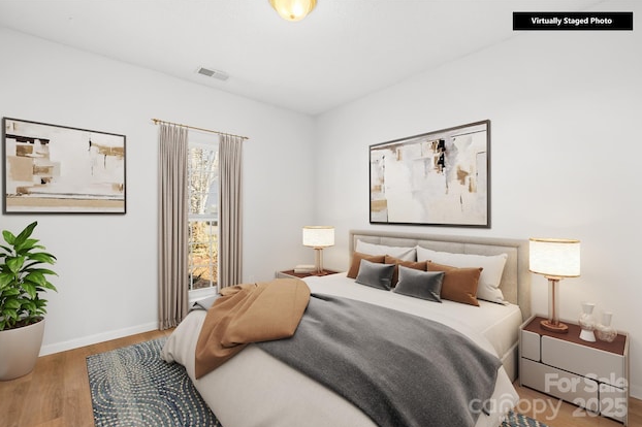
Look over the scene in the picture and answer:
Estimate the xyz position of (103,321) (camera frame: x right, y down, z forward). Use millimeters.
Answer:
(-2183, 1083, 3132)

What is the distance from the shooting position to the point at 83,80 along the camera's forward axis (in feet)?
9.86

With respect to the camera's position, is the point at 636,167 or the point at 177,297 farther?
the point at 177,297

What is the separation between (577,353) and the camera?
207 cm

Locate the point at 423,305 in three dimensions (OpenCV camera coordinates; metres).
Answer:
(0.82, 0.73, 2.47)

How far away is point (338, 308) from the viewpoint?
2.16 m

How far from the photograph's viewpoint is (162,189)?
3.46m

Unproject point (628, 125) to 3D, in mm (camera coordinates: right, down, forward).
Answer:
(2198, -632, 2234)

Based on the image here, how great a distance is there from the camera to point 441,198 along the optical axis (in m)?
3.30

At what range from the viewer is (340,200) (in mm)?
4501

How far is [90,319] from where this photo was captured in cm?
305

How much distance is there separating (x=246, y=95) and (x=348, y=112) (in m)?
1.40

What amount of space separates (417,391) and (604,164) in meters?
2.24

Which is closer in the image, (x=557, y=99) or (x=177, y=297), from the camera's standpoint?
(x=557, y=99)

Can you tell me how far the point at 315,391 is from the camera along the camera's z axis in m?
1.44

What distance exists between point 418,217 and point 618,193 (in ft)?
5.42

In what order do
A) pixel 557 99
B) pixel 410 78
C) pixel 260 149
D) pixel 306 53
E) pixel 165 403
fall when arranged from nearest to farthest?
pixel 165 403 → pixel 557 99 → pixel 306 53 → pixel 410 78 → pixel 260 149

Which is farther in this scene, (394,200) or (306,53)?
(394,200)

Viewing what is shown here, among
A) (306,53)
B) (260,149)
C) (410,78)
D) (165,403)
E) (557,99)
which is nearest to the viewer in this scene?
(165,403)

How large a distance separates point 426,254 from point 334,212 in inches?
67.4

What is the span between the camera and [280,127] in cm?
454

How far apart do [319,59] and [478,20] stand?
1441mm

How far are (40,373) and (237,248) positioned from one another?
2.10 metres
